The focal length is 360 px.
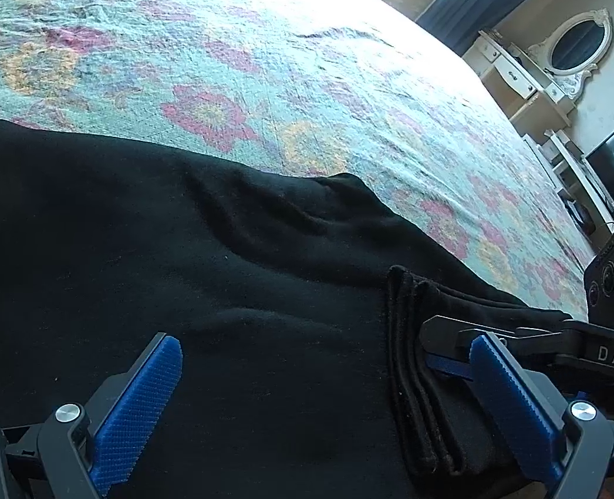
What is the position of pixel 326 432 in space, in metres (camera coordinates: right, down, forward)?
(0.008, 0.087, 0.154)

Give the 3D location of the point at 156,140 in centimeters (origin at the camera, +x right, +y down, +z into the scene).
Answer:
(-10.0, -7.1, 21.5)

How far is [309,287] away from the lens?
0.641 ft

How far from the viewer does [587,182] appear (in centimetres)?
155.6

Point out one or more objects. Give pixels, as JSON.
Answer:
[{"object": "oval mirror", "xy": [573, 47]}]

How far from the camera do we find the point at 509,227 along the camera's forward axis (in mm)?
483

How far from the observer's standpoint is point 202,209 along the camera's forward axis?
6.83 inches

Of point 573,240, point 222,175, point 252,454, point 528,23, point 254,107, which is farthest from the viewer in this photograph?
point 528,23

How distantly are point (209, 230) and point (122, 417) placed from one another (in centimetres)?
11.4

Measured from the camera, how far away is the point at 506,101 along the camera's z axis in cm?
219.3

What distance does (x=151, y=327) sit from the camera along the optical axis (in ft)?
0.442

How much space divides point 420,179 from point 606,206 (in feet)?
6.402

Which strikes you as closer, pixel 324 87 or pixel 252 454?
pixel 252 454

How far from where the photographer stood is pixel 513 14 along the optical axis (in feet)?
7.914

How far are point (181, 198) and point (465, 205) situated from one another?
37.1 centimetres

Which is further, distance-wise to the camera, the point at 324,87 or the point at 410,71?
the point at 410,71

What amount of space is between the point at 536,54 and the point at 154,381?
11.484ft

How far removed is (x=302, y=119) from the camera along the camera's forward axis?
325 millimetres
